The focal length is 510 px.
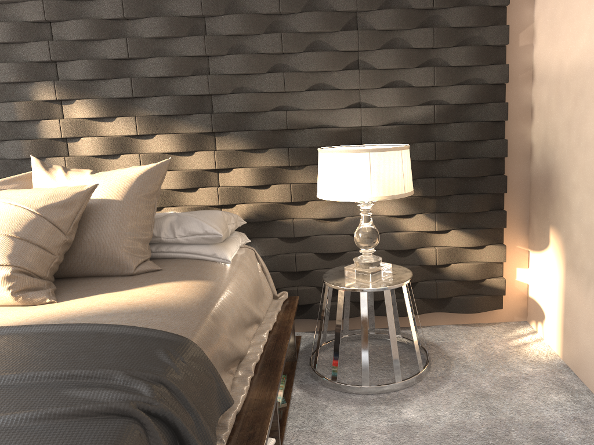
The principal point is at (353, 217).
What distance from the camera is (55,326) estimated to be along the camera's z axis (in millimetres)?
1524

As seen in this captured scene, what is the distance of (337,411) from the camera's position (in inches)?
86.2

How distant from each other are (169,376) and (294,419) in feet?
3.04

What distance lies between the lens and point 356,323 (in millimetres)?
3051

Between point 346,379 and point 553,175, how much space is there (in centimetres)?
145

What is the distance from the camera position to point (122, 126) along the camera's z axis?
2.73 m

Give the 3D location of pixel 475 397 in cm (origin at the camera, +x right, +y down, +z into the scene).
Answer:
(54, 80, 226)

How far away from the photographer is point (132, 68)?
2.71 metres

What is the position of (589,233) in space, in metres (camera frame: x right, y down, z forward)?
(1.03, 0.07, 2.23)

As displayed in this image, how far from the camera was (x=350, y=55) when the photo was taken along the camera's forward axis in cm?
272

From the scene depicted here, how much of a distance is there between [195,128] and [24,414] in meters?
1.89

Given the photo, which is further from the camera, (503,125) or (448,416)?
(503,125)

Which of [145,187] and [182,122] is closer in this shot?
[145,187]

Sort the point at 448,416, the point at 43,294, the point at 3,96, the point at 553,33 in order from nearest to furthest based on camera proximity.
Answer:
the point at 43,294
the point at 448,416
the point at 553,33
the point at 3,96

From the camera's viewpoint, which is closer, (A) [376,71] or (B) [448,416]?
(B) [448,416]

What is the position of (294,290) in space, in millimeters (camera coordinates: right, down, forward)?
(-332, 418, 2910)

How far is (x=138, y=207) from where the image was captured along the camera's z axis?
2211 millimetres

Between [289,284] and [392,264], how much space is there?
0.64 meters

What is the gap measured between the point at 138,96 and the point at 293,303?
1.38 metres

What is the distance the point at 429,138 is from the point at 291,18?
3.19 feet

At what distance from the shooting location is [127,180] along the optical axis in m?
2.21

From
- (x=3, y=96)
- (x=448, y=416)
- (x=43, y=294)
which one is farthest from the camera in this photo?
(x=3, y=96)

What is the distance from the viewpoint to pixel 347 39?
2.68 meters
